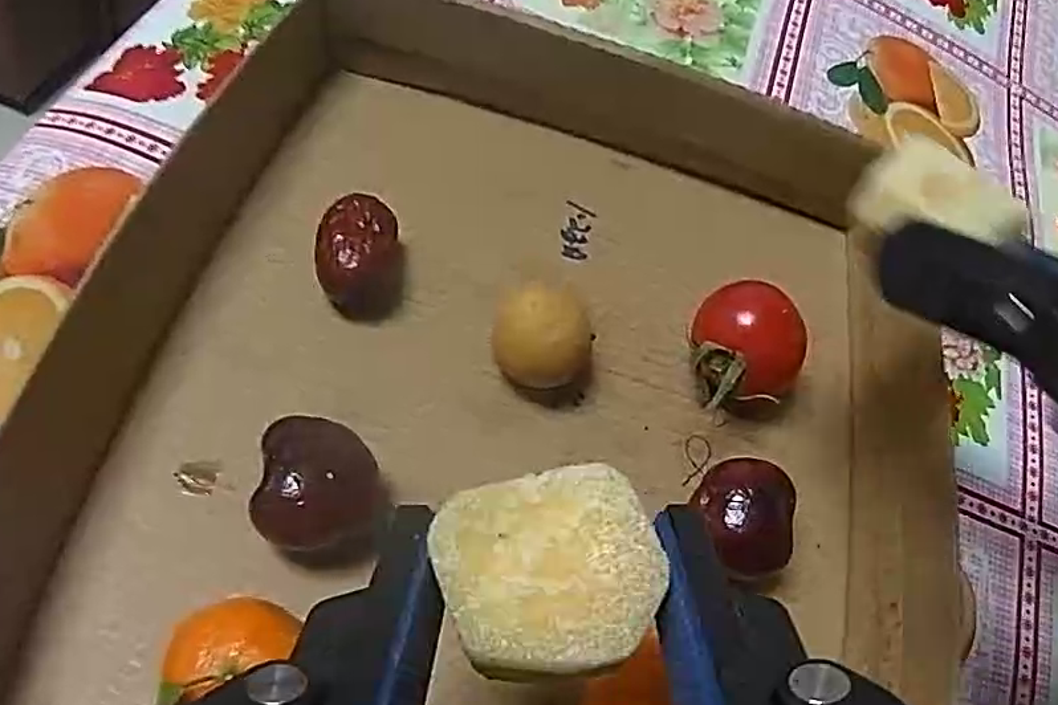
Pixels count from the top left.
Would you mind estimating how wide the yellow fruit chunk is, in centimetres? Approximately 2.9 centimetres.
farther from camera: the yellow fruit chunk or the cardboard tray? I think the cardboard tray.
